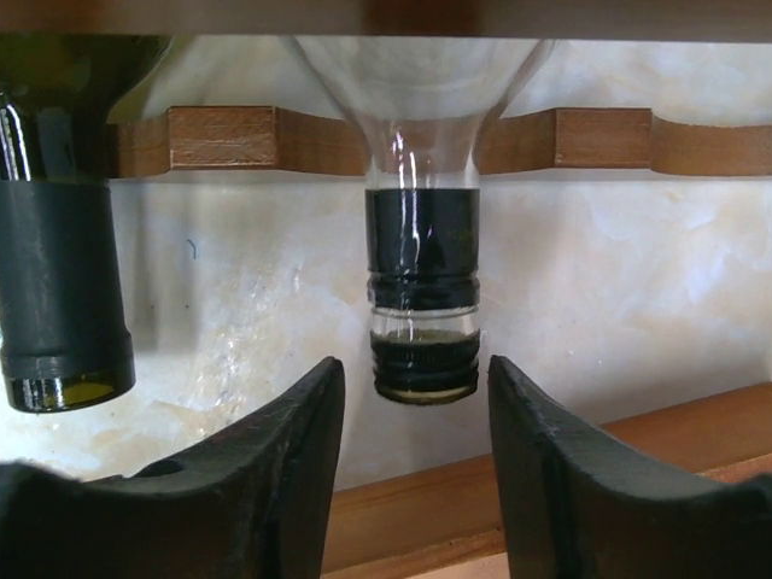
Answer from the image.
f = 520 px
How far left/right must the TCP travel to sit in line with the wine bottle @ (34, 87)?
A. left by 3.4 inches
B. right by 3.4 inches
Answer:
A
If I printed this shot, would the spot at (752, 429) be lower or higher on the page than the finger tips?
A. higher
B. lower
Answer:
B
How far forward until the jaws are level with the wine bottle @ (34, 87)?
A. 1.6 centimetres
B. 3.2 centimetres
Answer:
B
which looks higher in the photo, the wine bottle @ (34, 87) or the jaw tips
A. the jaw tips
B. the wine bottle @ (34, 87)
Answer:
B
